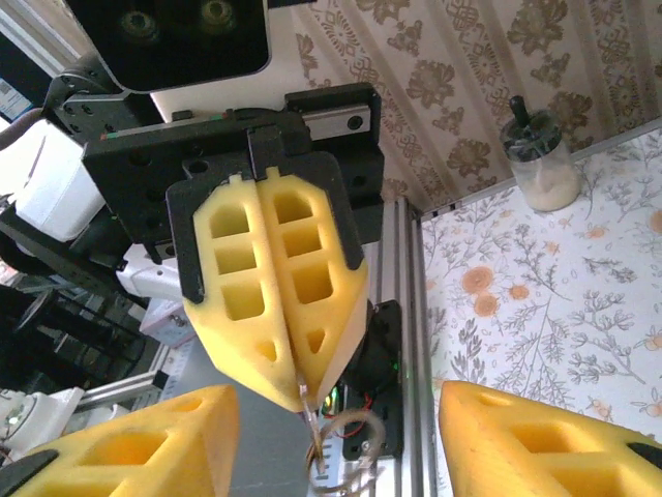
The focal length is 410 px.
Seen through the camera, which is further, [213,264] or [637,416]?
[637,416]

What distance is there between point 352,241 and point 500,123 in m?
0.561

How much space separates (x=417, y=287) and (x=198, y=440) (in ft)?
1.644

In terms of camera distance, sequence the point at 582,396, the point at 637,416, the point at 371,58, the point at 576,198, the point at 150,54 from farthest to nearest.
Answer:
the point at 371,58 > the point at 576,198 > the point at 582,396 > the point at 637,416 > the point at 150,54

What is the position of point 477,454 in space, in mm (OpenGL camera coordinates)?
(25, -36, -70)

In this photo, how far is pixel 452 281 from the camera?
0.521 m

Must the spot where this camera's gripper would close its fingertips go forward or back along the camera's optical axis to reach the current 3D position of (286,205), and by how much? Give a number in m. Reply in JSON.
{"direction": "forward", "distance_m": 0.029}

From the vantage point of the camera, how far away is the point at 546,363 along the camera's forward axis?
1.274 feet

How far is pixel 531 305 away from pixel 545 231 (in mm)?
105

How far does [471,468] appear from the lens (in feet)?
0.240

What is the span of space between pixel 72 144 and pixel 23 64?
0.510 m

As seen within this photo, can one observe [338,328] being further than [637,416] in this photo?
No

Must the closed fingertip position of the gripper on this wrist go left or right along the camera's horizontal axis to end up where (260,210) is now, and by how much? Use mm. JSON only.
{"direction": "left", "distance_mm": 22}

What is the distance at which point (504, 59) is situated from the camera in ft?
1.728

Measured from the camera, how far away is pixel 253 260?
0.114m

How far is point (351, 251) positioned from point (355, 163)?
5.6 centimetres

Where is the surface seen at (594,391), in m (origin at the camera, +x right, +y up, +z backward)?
(0.228, -0.126, -0.350)

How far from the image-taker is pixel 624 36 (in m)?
0.492

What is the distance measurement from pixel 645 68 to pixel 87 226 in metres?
0.687

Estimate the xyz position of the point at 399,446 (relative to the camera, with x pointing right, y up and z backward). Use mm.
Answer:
(68, -205, -414)

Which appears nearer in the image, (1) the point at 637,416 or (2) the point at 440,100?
(1) the point at 637,416

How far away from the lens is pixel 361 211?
0.169 metres

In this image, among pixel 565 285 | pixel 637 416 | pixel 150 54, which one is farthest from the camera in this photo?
pixel 565 285

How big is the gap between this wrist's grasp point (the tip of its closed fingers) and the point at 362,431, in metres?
0.395

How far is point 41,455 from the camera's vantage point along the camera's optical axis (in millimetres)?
64

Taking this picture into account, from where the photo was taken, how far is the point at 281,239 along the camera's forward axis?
113 mm

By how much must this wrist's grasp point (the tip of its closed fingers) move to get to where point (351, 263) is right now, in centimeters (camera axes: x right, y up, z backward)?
(0.4, 3.1, -1.9)
